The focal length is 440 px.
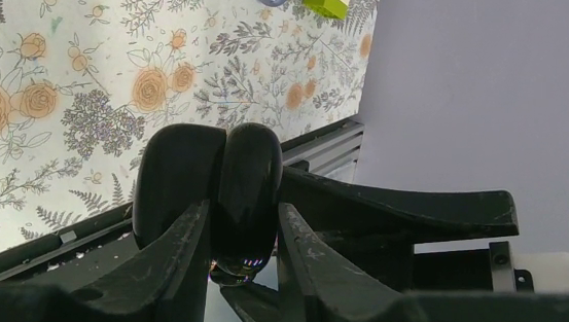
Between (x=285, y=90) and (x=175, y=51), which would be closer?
(x=175, y=51)

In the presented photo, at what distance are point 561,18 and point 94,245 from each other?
682mm

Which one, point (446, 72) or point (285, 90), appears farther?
point (446, 72)

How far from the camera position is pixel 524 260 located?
0.223 meters

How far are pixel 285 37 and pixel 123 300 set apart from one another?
519mm

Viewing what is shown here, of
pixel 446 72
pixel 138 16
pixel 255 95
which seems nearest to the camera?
pixel 138 16

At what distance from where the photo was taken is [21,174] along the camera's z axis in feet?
1.038

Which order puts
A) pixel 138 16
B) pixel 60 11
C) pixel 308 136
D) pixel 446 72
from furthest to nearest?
pixel 446 72 → pixel 308 136 → pixel 138 16 → pixel 60 11

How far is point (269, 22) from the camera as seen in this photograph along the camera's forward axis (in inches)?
20.31

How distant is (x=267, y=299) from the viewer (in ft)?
0.569

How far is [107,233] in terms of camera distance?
409mm

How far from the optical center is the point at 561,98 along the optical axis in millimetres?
679

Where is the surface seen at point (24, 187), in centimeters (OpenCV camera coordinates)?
(-19.9, 2.1, 32.2)

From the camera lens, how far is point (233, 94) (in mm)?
501

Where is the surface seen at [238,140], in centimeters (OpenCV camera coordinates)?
(-1.5, -0.7, 14.1)

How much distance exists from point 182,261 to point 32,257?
33.4 cm

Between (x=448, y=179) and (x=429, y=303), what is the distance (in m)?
0.816

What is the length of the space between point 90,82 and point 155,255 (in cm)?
29.2

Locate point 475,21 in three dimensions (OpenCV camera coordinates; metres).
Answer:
(0.297, -0.219, 0.710)

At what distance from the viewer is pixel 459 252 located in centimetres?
23.6

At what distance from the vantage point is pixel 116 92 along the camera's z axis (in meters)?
0.366

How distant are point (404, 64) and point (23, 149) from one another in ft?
2.111

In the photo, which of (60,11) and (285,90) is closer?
(60,11)
